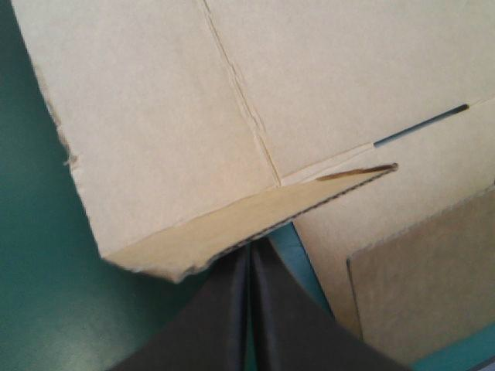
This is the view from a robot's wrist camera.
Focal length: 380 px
(1) Must the end effector translate rightward to align with the brown cardboard box at x=202, y=112? True or false?
Solution: False
(2) how far do I still have to push forward to be even with the brown cardboard box at x=202, y=112
Tell me briefly.
Solution: It's 4.4 inches.
